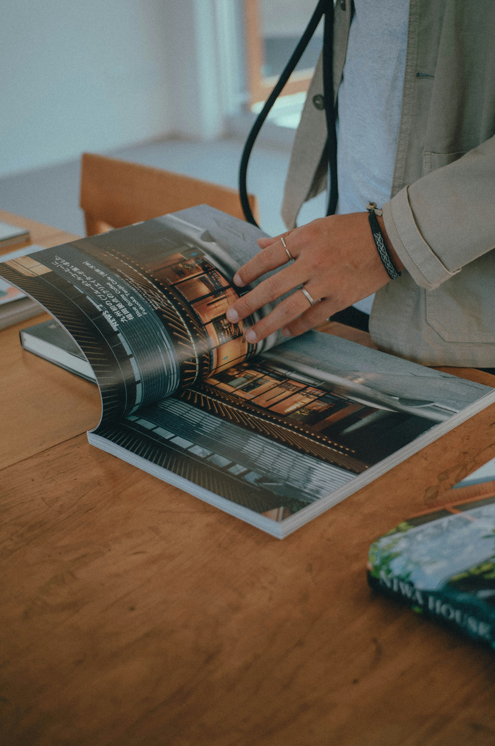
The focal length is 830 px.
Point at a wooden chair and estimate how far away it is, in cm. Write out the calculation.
Pixel: (144, 193)
Endpoints: (80, 190), (256, 199)
Size in pixels = sqrt((256 - 80)**2 + (199 - 190)**2) = 176 px
True size ~ 27.4 cm
Distance = focal length * true size / size in pixels = 830 * 27.4 / 176 = 129.2 cm
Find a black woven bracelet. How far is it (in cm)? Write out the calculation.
Pixel: (381, 241)
Endpoints: (368, 202), (393, 279)
Size in pixels = sqrt((393 - 368)**2 + (279 - 202)**2) = 81 px
True size ~ 7.6 cm
Distance = focal length * true size / size in pixels = 830 * 7.6 / 81 = 77.9 cm
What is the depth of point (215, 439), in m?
0.686
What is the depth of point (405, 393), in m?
0.735
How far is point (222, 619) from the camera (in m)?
0.564
